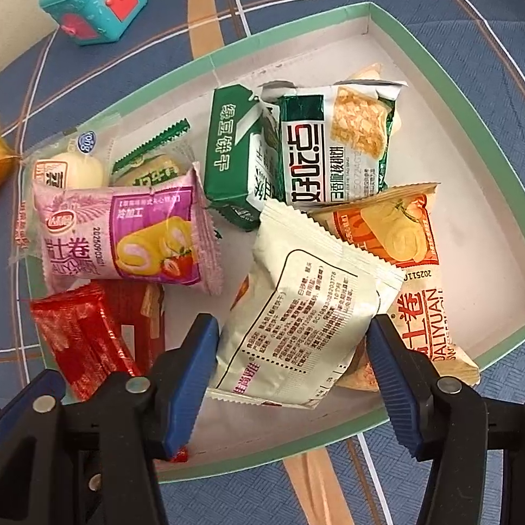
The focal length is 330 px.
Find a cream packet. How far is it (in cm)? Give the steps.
Pixel: (307, 302)
Edge pixels: (236, 296), (361, 338)
Size in pixels = sqrt((361 - 236)^2 + (338 - 296)^2) = 132 px
True size ≈ 4.7 cm
Distance = focal length * true size / size in pixels = 330 * 4.7 / 132 = 11.8 cm
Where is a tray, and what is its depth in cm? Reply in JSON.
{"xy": [503, 287], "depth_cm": 15.9}
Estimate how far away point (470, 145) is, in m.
0.171
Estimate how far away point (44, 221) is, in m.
0.133
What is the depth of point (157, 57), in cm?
23.1
